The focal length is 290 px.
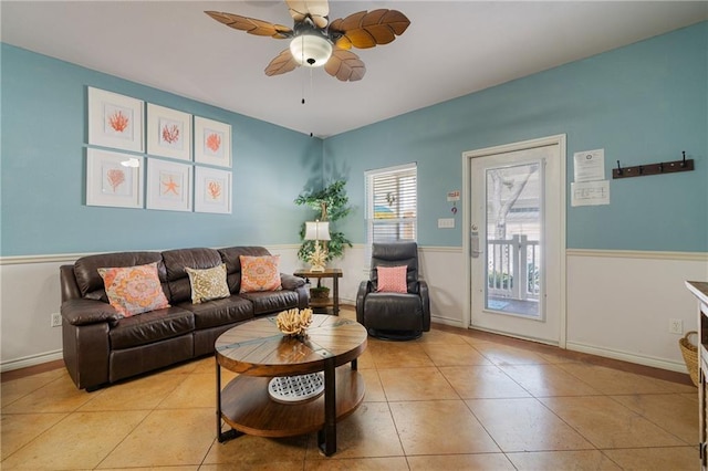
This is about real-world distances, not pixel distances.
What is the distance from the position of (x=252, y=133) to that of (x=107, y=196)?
1.86 m

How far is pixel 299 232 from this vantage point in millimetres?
4637

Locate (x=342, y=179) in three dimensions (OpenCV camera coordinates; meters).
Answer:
(-0.18, -0.88, 4.67)

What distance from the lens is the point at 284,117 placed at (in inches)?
159

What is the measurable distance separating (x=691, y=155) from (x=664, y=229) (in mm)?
586

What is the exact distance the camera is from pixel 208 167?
3.61 metres

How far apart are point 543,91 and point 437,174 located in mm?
1307

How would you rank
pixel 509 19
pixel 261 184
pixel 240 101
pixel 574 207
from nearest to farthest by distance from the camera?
pixel 509 19
pixel 574 207
pixel 240 101
pixel 261 184

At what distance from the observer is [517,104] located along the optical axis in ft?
10.1

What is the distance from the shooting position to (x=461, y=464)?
4.70 ft

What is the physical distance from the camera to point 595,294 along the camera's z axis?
267cm

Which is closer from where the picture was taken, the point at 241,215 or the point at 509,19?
the point at 509,19

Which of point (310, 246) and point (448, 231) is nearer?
point (448, 231)

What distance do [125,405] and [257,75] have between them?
2935mm

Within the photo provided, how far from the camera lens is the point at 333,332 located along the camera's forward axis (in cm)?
188

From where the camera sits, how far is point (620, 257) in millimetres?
2549

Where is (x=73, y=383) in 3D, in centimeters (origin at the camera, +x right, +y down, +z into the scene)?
(-211, 111, 222)

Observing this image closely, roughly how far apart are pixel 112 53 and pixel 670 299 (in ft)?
16.6

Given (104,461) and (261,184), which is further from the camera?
(261,184)

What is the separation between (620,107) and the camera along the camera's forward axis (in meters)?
2.54

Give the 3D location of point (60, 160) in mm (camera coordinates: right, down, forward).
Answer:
(-2625, -667, 2635)

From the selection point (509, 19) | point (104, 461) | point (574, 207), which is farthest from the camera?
point (574, 207)

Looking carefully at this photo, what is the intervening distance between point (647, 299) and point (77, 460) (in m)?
3.97
